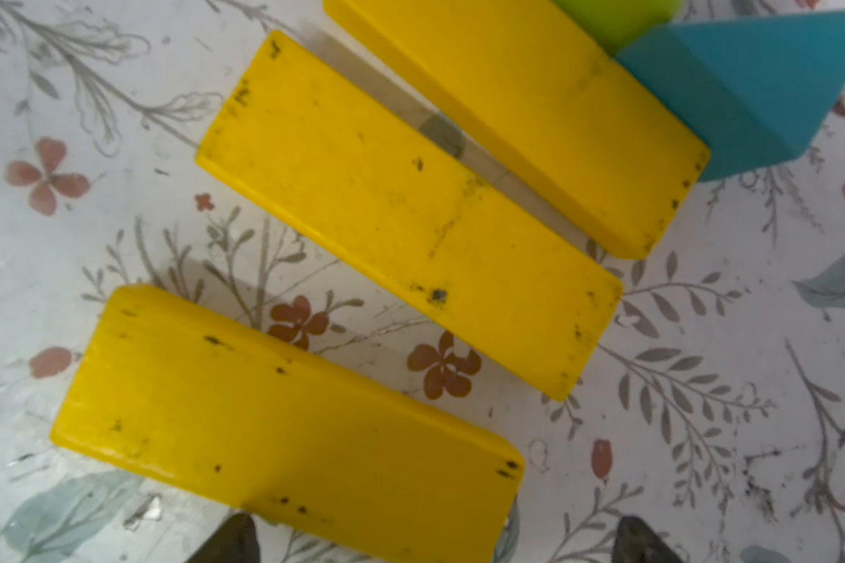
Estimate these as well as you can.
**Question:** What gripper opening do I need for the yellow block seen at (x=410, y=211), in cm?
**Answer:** 2.9 cm

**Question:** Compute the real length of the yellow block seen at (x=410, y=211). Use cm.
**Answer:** 9.0 cm

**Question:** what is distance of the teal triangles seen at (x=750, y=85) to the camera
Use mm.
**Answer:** 98 mm

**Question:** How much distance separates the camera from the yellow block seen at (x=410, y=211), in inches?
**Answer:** 3.9 in

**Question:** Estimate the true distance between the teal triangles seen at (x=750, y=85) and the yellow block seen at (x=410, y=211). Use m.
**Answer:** 0.074 m

